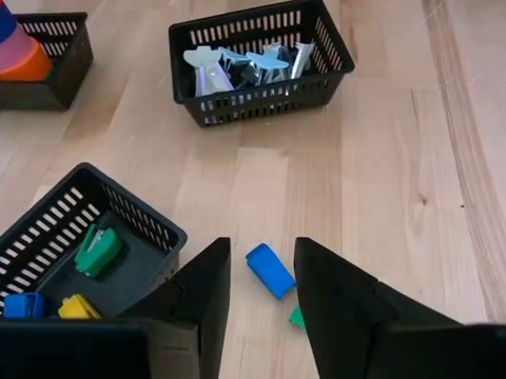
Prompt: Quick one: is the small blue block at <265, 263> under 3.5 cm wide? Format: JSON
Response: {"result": true}

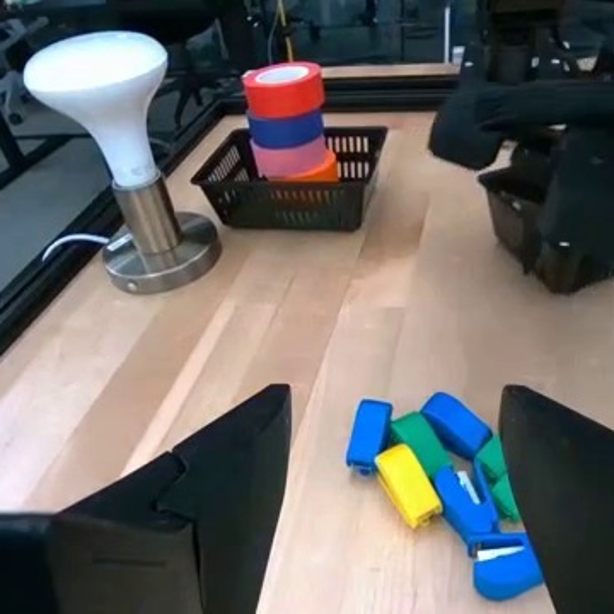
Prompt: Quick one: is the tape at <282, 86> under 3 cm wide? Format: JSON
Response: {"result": false}

